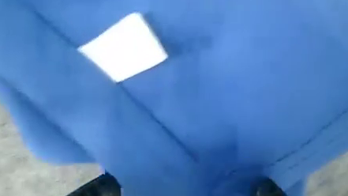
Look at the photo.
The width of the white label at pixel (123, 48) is 25mm.
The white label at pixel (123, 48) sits 132mm from the camera.
